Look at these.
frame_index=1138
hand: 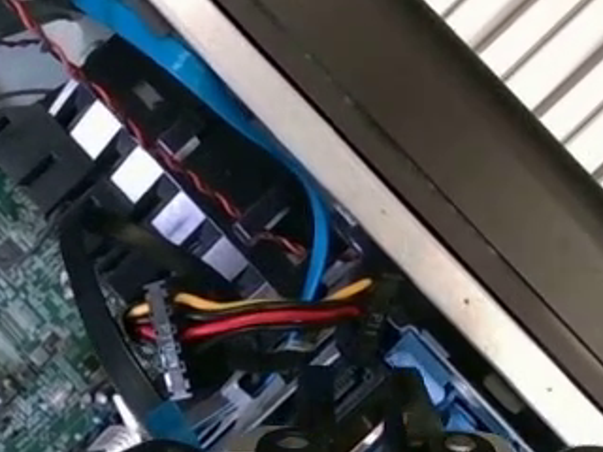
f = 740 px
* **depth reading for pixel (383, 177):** 7 inches
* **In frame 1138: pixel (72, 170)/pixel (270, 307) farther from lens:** pixel (72, 170)
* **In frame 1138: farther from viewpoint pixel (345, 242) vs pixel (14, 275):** pixel (14, 275)
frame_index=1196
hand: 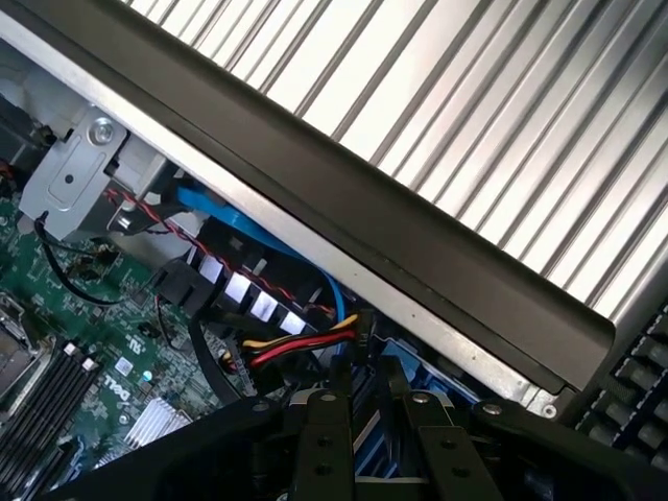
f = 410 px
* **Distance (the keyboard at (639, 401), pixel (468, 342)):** 8 inches
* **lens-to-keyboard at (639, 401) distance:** 11 inches
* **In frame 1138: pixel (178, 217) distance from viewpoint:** 10 inches
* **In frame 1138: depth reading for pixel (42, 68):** 13 inches
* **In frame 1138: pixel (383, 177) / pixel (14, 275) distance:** 9 inches
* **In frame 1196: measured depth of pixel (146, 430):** 13 inches
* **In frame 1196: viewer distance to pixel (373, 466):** 8 inches
